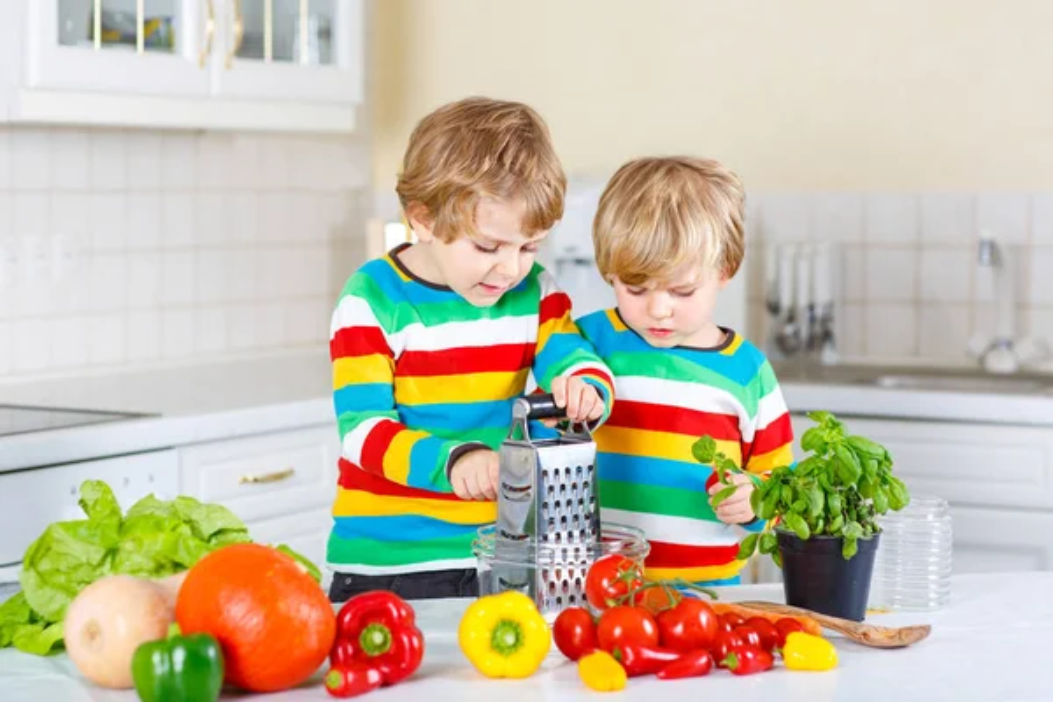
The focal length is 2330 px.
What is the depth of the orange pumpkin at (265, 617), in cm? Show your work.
Endpoints: (175, 617), (335, 617)
Physical span ≈ 15.4 cm
Span in the image = 335 - 175 = 160 px
Depth = focal length * physical span / span in the image = 2330 * 15.4 / 160 = 224.3 cm
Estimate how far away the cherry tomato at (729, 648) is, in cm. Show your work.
Endpoints: (727, 631), (727, 667)
Physical span ≈ 3.6 cm
Span in the image = 667 - 631 = 36 px
Depth = focal length * physical span / span in the image = 2330 * 3.6 / 36 = 233.0 cm
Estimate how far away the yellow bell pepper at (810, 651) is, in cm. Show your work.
Endpoints: (781, 651), (837, 651)
Physical span ≈ 5.6 cm
Span in the image = 837 - 781 = 56 px
Depth = focal length * physical span / span in the image = 2330 * 5.6 / 56 = 233.0 cm
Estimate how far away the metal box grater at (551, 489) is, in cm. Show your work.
Endpoints: (562, 406), (538, 608)
Physical span ≈ 22.0 cm
Span in the image = sqrt((562 - 538)^2 + (608 - 406)^2) = 203 px
Depth = focal length * physical span / span in the image = 2330 * 22.0 / 203 = 252.5 cm
